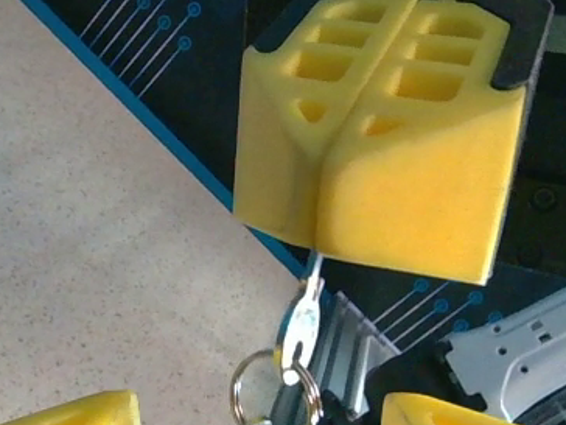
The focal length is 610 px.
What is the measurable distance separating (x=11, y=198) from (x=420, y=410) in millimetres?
443

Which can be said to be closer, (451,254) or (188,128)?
(451,254)

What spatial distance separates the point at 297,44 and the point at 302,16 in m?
0.014

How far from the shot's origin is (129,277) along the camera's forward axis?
0.503 meters

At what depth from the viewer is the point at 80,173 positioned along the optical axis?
1.813ft

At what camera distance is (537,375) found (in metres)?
0.427

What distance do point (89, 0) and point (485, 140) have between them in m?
0.769

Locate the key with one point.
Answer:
(303, 309)

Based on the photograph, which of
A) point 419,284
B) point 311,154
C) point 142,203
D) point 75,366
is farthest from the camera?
point 419,284

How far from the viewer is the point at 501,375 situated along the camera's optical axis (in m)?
0.431

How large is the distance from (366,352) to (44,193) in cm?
42.2

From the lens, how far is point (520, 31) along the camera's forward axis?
0.113m

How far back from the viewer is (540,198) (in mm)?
153

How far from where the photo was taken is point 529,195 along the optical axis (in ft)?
0.503

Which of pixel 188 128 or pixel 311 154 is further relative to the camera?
pixel 188 128

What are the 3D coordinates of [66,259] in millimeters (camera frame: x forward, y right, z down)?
(460, -168, 36)

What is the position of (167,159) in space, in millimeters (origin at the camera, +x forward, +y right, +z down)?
(702, -136, -62)

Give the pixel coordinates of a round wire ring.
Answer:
(274, 400)

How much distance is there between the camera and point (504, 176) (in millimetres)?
97
